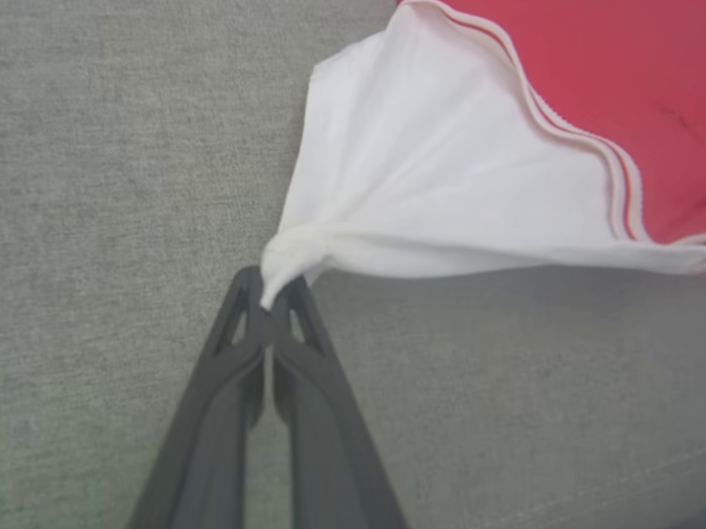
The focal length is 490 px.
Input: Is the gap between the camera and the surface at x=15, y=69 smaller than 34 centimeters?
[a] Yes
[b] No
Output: a
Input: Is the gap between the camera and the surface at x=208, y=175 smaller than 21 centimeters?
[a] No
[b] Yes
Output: b
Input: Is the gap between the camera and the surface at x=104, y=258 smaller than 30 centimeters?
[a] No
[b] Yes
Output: b
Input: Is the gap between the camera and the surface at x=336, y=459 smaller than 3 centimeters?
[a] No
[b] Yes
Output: a
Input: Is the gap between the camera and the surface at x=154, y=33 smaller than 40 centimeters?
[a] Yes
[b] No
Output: a
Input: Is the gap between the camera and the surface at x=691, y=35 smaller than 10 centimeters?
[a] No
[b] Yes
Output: a
